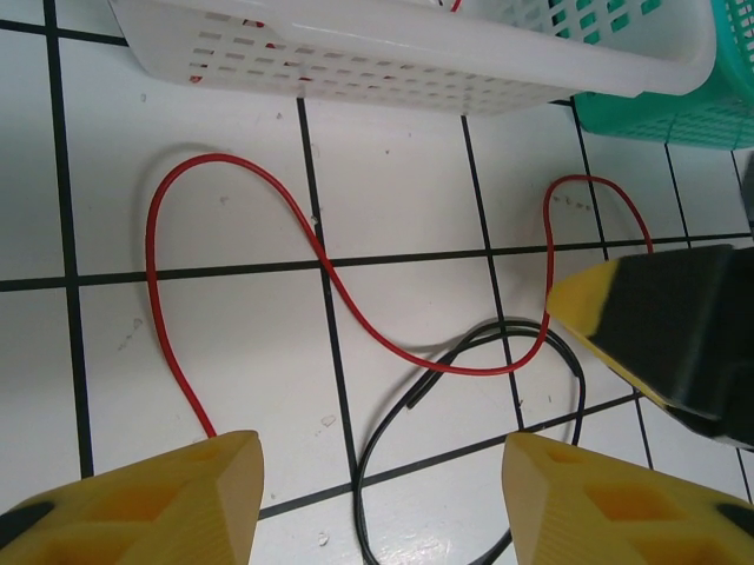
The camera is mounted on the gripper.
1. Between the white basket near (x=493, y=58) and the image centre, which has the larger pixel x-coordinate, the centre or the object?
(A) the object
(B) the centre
(A) the object
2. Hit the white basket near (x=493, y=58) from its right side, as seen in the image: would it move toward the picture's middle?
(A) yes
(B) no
(A) yes
